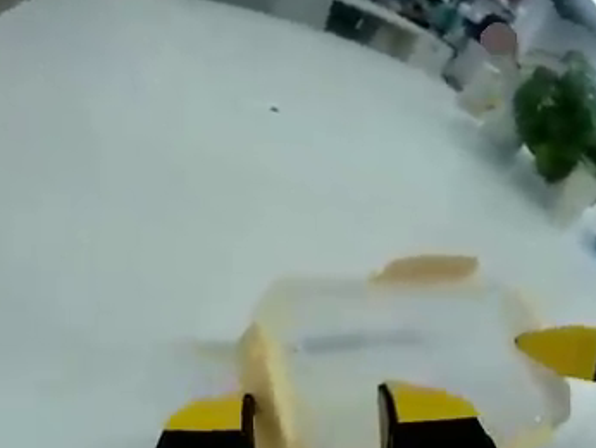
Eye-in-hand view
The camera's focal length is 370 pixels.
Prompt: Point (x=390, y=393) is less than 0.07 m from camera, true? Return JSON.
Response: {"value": false}

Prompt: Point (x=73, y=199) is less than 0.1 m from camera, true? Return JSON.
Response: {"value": false}

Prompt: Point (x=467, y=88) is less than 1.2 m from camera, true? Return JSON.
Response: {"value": true}

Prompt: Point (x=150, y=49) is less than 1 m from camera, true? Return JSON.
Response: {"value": true}

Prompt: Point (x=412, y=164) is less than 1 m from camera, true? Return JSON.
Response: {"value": true}

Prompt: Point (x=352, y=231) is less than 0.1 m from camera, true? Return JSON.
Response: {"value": false}

